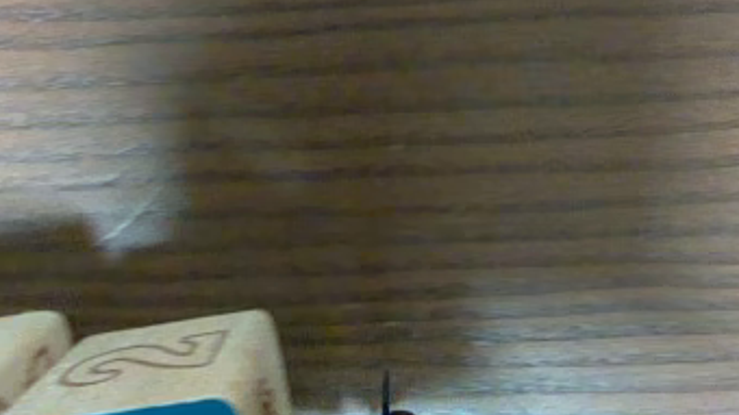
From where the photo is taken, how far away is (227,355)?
0.086m

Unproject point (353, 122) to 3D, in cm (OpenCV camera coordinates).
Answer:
(-0.2, -1.2, 10.0)

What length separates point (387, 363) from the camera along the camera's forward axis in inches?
4.15

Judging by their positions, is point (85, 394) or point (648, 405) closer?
point (85, 394)

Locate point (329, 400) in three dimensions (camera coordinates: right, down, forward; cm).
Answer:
(-0.6, 2.9, 10.6)

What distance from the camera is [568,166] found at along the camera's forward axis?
101 millimetres

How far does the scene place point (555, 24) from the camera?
0.098 meters

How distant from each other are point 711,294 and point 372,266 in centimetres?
5.1

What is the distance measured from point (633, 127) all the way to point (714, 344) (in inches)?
1.40

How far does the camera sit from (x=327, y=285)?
0.339 ft

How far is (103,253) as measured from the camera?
0.334 feet

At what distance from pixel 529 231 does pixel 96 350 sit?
63 millimetres

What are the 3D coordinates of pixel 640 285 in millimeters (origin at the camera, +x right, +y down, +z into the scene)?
(40, 12, 104)

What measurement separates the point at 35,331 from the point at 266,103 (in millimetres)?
45

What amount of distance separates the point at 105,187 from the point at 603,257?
2.86 inches

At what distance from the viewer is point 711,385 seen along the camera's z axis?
0.107m

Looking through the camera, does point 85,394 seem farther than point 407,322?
No

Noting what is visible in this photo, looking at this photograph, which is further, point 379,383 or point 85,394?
point 379,383

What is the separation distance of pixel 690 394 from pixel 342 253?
57 millimetres

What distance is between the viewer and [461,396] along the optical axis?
10.7 cm

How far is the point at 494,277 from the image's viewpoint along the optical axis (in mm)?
104
